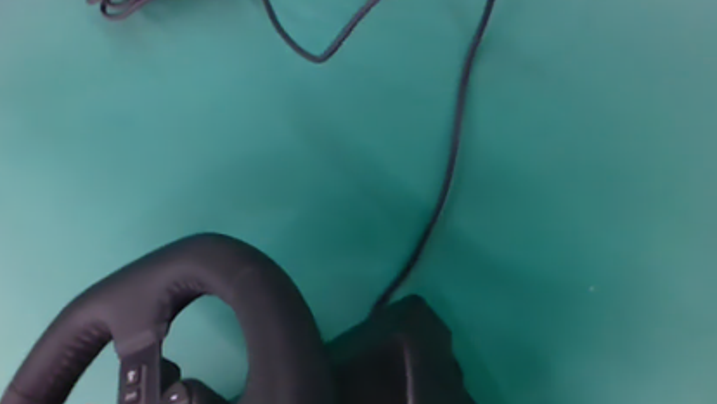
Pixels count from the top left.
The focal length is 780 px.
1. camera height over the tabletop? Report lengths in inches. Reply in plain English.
The camera is at 16.1 in.
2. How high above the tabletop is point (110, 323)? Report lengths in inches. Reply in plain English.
Its height is 3.5 in.
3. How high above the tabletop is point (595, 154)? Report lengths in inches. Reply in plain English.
Its height is 0.0 in.
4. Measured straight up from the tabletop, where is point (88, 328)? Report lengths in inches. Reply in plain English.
It's 3.3 in up.
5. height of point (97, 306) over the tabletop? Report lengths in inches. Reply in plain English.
It's 3.3 in up.
